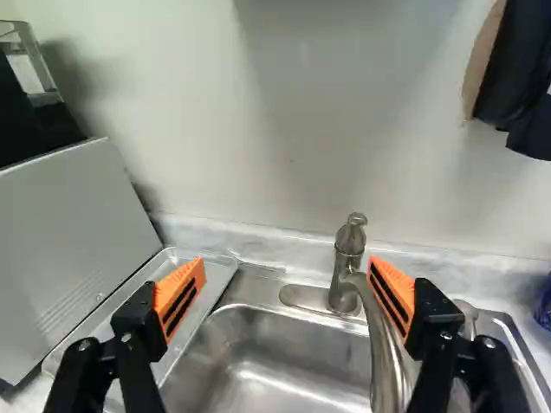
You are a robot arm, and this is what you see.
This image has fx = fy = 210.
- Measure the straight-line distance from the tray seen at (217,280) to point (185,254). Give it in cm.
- 13.8cm.
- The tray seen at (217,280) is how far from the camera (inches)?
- 19.2in.
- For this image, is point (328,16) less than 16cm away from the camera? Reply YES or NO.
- NO.
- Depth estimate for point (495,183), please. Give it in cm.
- 31.0cm.
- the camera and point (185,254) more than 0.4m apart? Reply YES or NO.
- YES.
